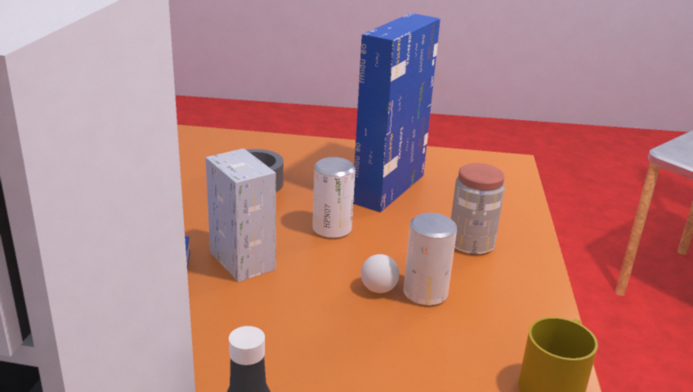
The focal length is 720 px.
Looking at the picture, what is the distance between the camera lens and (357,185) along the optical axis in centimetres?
128.7

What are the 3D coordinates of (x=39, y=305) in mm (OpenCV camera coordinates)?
(-165, 59, 390)

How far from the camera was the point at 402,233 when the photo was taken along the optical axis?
1.23 metres

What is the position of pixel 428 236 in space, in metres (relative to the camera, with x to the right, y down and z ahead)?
(0.112, 0.055, 0.990)

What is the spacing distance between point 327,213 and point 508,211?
35.2 centimetres

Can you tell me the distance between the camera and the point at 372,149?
124.0 cm

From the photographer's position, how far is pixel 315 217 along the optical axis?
3.924ft

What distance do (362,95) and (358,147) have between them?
0.10 metres

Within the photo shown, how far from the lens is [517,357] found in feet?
3.14

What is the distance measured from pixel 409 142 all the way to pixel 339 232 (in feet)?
0.77

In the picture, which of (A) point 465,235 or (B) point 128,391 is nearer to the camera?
(B) point 128,391

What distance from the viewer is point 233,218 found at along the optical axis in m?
1.04

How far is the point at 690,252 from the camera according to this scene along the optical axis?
2.39 meters

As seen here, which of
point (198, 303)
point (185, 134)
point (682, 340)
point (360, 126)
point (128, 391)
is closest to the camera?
point (128, 391)

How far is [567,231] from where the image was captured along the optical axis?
97.53 inches

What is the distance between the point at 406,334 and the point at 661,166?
124.0 centimetres

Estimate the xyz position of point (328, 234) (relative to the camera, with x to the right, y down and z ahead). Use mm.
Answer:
(-29, 64, 1192)

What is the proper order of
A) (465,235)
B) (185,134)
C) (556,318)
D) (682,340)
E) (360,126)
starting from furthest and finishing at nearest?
(682,340), (185,134), (360,126), (465,235), (556,318)

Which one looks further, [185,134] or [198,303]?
[185,134]

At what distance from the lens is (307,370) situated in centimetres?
91.6

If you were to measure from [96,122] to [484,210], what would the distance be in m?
0.80

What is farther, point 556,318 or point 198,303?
point 198,303

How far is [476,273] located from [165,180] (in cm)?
70.1
